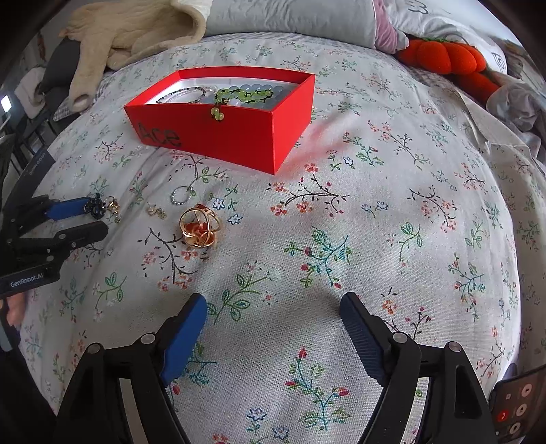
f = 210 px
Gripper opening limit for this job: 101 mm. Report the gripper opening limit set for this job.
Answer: 101 mm
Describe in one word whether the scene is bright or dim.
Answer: Bright
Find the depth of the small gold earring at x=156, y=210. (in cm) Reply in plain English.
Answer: Depth: 14.4 centimetres.
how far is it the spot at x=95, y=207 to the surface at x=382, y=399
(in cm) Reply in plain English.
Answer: Straight line: 24.5 centimetres.
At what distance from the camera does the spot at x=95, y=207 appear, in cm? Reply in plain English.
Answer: I'd estimate 14.8 centimetres.
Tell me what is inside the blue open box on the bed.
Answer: The open box is red, not blue, and it has jewelry-like items inside.
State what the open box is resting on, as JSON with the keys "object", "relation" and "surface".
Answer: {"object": "open box", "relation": "on", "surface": "floral sheet"}
